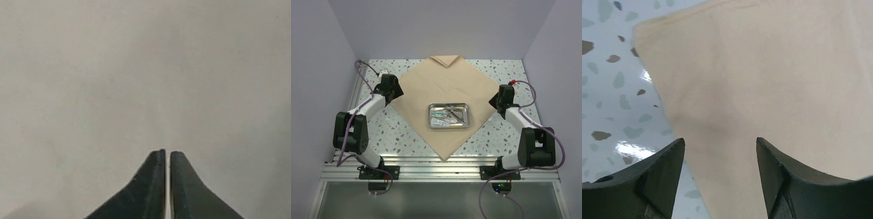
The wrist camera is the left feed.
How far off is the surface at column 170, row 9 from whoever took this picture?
8.8 inches

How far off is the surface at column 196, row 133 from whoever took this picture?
8.7 inches

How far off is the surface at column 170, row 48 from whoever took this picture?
8.9 inches

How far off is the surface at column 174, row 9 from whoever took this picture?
8.8 inches

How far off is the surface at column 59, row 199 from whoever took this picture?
10.5 inches

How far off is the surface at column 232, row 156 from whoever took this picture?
8.4 inches

